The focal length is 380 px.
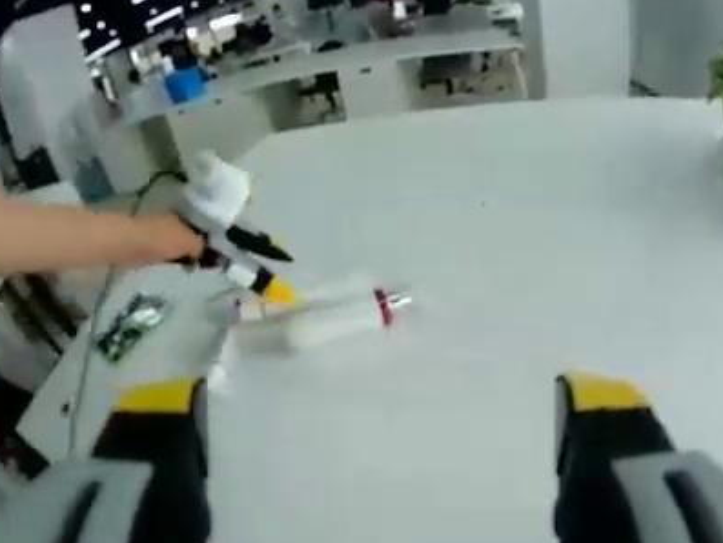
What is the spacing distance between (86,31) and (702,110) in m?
7.000

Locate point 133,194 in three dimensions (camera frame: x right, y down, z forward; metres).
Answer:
(-2.339, -0.698, 3.338)

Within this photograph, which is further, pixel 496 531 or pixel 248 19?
pixel 248 19

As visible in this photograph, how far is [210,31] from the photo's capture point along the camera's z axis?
4346 millimetres

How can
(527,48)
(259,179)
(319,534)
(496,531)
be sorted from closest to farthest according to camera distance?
(496,531), (319,534), (259,179), (527,48)

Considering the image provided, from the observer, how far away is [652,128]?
0.693 m

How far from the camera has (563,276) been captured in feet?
1.466

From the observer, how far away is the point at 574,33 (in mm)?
1906

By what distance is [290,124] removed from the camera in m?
3.163

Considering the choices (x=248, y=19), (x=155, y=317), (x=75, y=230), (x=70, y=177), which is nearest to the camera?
(x=75, y=230)

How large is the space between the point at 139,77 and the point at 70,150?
159.9 cm

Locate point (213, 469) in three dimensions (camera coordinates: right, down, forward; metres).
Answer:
(-0.158, 0.218, 0.350)

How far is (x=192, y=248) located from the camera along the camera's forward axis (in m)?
0.387

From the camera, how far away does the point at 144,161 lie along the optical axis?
10.911ft

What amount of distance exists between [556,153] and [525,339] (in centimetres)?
49.2

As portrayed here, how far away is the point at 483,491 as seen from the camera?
0.282m

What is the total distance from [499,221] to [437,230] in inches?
3.97

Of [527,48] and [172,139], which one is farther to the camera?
[172,139]

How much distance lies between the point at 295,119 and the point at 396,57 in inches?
53.54

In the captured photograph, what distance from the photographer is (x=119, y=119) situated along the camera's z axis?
3.007 m

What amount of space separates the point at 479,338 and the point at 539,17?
2.525 meters

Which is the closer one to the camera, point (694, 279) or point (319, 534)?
point (319, 534)

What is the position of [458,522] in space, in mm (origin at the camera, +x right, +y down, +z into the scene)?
(76, 218, 267)
